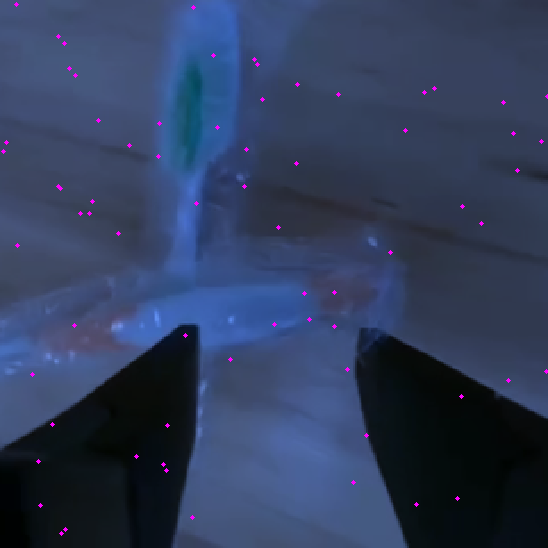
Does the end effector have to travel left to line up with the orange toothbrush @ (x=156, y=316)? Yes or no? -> Yes
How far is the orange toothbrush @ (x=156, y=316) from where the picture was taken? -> It's about 14 cm away.
